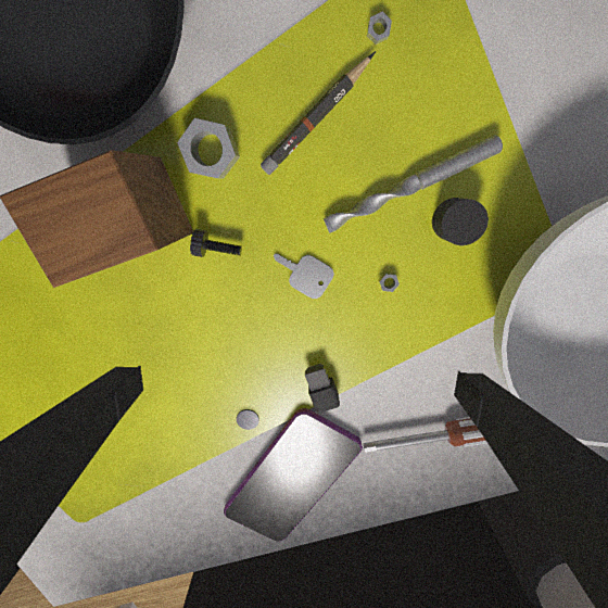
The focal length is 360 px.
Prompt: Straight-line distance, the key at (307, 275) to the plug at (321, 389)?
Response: 0.092 m

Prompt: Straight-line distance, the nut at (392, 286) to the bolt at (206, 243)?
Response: 0.138 m

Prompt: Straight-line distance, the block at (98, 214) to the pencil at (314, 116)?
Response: 0.141 m

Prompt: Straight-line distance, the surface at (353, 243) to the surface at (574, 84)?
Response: 0.170 m

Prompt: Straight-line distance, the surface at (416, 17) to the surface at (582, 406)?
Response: 0.291 m

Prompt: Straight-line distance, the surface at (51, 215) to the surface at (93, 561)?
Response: 0.375 m

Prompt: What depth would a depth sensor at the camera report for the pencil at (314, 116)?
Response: 0.230 m

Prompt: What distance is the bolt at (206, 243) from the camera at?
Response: 0.254 m

